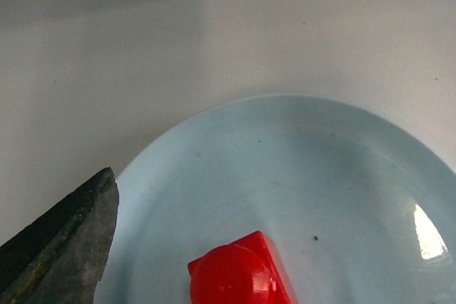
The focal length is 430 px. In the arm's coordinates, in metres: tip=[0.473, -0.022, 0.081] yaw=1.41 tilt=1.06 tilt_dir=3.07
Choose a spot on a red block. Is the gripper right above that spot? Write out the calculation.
Red block: at (238, 285)
Spot straight below the gripper: (311, 252)
Error right in the picture ~ -0.027 m
Error up in the picture ~ -0.016 m
Picture right, in the arm's axes = (cos(yaw), sin(yaw)) = (cos(1.41), sin(1.41)) = (0.160, 0.987)
Picture up, in the arm's axes = (-sin(yaw), cos(yaw)) = (-0.987, 0.160)
Move = error right * picture right + error up * picture up = -0.027 * (0.160, 0.987) + (-0.016) * (-0.987, 0.160) = (0.011, -0.029) m
Goal = tip + move = (0.473, -0.022) + (0.011, -0.029) = (0.484, -0.051) m
Distance to move = sqrt(0.011**2 + (-0.029)**2) = 0.031 m
Lined up (within 0.02 m)? 0.031 >= 0.02, so no
